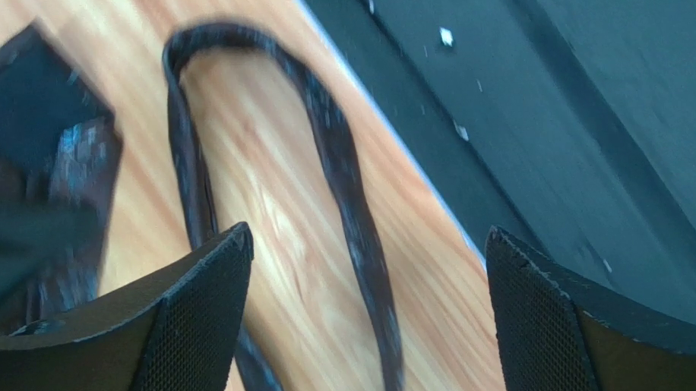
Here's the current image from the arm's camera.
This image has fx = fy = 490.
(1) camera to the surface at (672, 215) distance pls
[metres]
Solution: about 0.219 m
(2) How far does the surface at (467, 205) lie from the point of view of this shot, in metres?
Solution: about 0.240 m
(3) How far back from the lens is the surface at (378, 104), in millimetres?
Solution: about 239 mm
